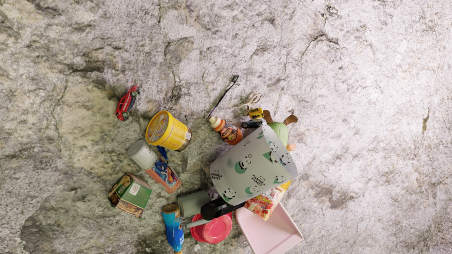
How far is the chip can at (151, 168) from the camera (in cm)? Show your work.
Opposite edges: (132, 144), (178, 187)
Physical size parallel to the image plane ≈ 21.8 cm
Size in pixels = √((178 − 132)² + (187 − 144)²) = 63 px
Focal length ≈ 320 px
Depth = focal length × physical size / size in pixels = 320 × 21.8 / 63 = 110.7 cm
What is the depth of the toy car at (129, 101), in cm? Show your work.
Opposite edges: (135, 85), (120, 120)
Physical size parallel to the image plane ≈ 11.9 cm
Size in pixels = √((135 − 120)² + (120 − 85)²) = 38 px
Depth = focal length × physical size / size in pixels = 320 × 11.9 / 38 = 100.2 cm
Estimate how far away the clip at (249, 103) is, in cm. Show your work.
Opposite edges: (244, 113), (261, 96)
Physical size parallel to the image plane ≈ 9.1 cm
Size in pixels = √((261 − 244)² + (113 − 96)²) = 24 px
Depth = focal length × physical size / size in pixels = 320 × 9.1 / 24 = 121.3 cm
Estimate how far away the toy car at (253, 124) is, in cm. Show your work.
Opposite edges: (241, 125), (262, 123)
Physical size parallel to the image plane ≈ 8.2 cm
Size in pixels = √((262 − 241)² + (125 − 123)²) = 21 px
Depth = focal length × physical size / size in pixels = 320 × 8.2 / 21 = 125.0 cm
